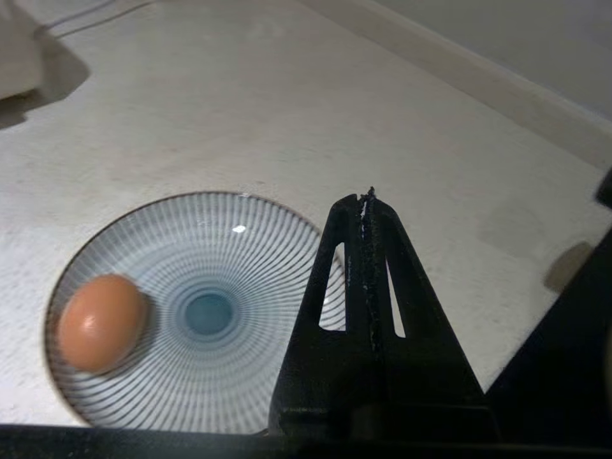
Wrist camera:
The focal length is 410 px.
The spot at pixel 112,225 lies at roughly 29.0 cm from the camera.
Taking depth into account, the spot at pixel 93,27 and the spot at pixel 112,225 are 39.1 cm apart.
The picture puts the spot at pixel 157,402 at a depth of 23.0 cm.
The z-distance from the camera to the spot at pixel 210,200 is 31.6 cm.
